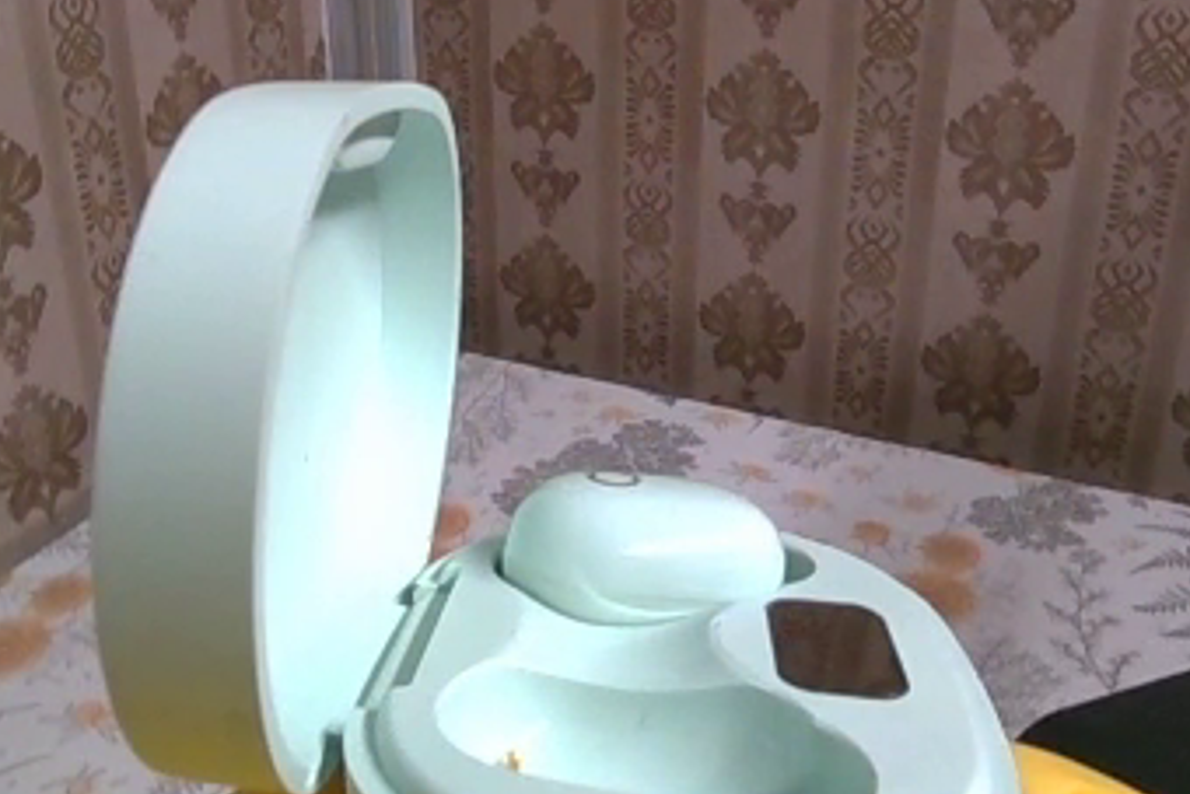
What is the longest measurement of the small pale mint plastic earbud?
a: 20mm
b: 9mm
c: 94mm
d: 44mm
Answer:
a
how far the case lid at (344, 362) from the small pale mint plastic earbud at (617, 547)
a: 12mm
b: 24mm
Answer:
b
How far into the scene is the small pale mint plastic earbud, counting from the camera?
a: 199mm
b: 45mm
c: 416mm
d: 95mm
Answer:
d
